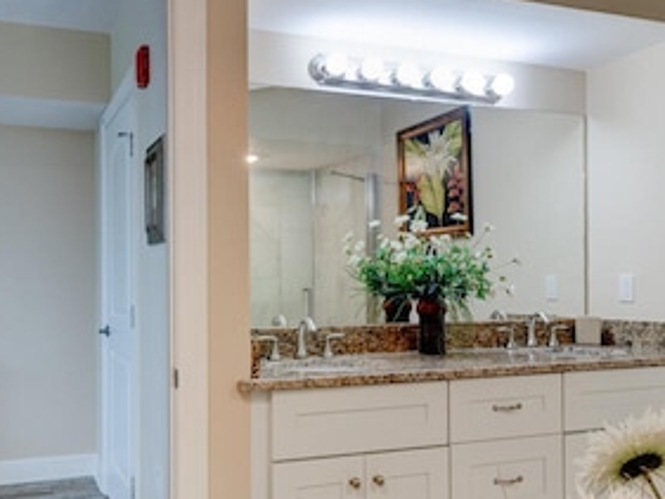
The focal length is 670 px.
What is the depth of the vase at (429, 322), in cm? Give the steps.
Edges: (431, 296), (431, 355)
Actual size ~ 23.1 cm
Size in pixels = 355 - 296 = 59 px
Depth = focal length * actual size / size in pixels = 670 * 23.1 / 59 = 262.3 cm
